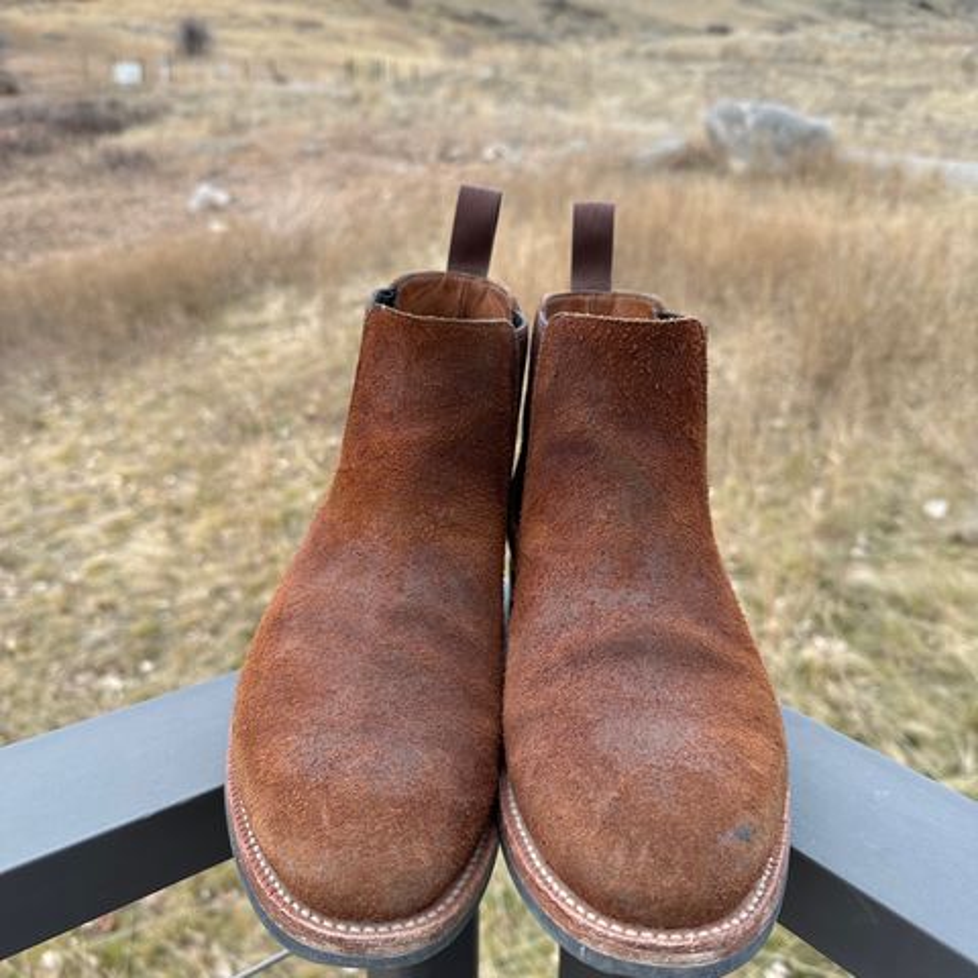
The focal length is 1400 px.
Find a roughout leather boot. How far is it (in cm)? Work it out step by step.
Position in the image: (392, 640)
Endpoints: (337, 958), (471, 188)
Size in the image = sqrt((471 - 337)^2 + (958 - 188)^2) = 782 px
Physical size ≈ 33.0 cm
Depth = focal length * physical size / size in the image = 1400 * 33.0 / 782 = 59.1 cm
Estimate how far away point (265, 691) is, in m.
0.580
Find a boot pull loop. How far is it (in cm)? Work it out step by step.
Position in the image: (473, 231)
Endpoints: (467, 274), (481, 188)
Size in the image = sqrt((481 - 467)^2 + (274 - 188)^2) = 87 px
Physical size ≈ 4.3 cm
Depth = focal length * physical size / size in the image = 1400 * 4.3 / 87 = 69.2 cm
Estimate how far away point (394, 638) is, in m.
0.597
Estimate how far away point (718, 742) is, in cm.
54.5
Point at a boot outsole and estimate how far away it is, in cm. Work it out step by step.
Position in the image: (371, 940)
Endpoints: (249, 899), (467, 924)
Size in the image = sqrt((467 - 249)^2 + (924 - 899)^2) = 219 px
Physical size ≈ 8.2 cm
Depth = focal length * physical size / size in the image = 1400 * 8.2 / 219 = 52.4 cm
